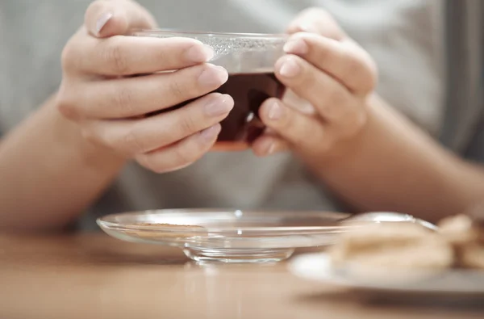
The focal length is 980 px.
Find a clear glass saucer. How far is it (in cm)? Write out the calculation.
Position in the image: (228, 231)
Opposite edges: (98, 224), (349, 226)
Apparent span = sqrt((349 - 98)**2 + (226 - 224)**2) = 251 px
True span ~ 13.7 cm
Depth = focal length * true span / apparent span = 980 * 13.7 / 251 = 53.5 cm
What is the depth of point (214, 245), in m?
0.525
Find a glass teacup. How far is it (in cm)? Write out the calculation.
Position in the image: (241, 78)
Opposite edges: (225, 33), (257, 136)
Apparent span = sqrt((257 - 225)**2 + (136 - 33)**2) = 108 px
True span ~ 6.3 cm
Depth = focal length * true span / apparent span = 980 * 6.3 / 108 = 57.2 cm
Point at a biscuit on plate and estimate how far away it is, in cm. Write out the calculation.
Position in the image: (392, 248)
Opposite edges: (331, 248), (452, 249)
Apparent span = sqrt((452 - 331)**2 + (249 - 248)**2) = 121 px
True span ~ 5.3 cm
Depth = focal length * true span / apparent span = 980 * 5.3 / 121 = 42.9 cm
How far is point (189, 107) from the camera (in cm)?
56.6
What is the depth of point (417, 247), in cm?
42.6
